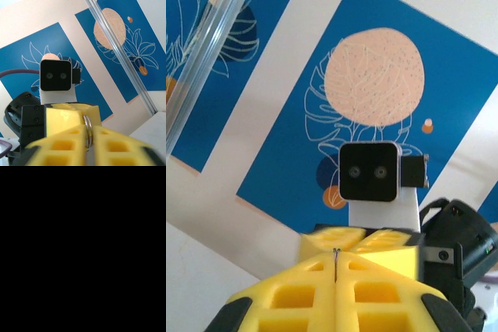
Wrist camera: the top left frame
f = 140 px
Operator: Which one is deeper in the image, point x=62, y=136 or point x=56, y=65?
Robot: point x=56, y=65
Operator: How much distance separates the camera from point x=156, y=152? A rough figure will do.
Robot: 6 cm
Operator: Guess how far point x=29, y=56 is from the lens. A rough figure will do.
Robot: 72 cm
Operator: Please report the distance between the lens and point x=161, y=15. A rough figure will do.
Robot: 49 cm
Operator: how far is it point x=161, y=15 to point x=85, y=129
A rough figure will do.
Robot: 57 cm
Operator: quick check: point x=85, y=129 or point x=50, y=30 closer to cam?
Robot: point x=85, y=129
